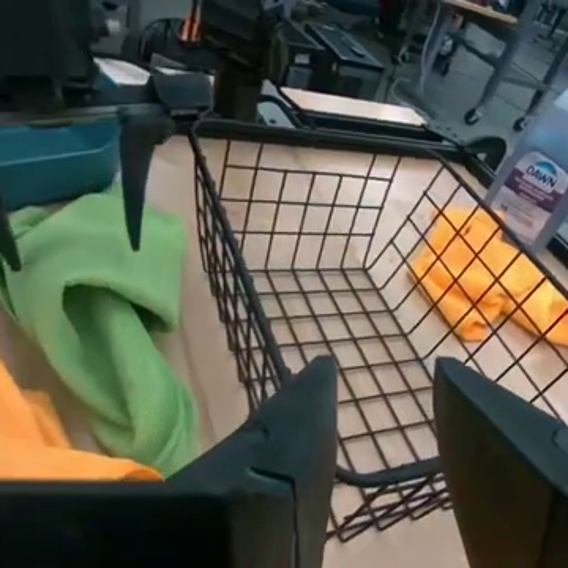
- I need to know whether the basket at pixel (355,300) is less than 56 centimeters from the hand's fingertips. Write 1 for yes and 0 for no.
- 1
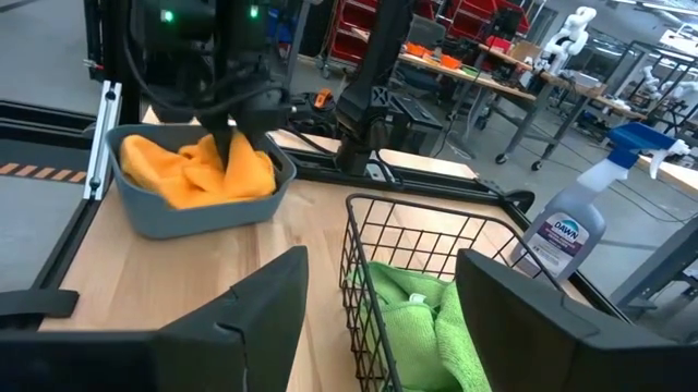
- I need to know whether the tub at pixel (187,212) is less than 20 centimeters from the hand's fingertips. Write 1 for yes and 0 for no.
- 0
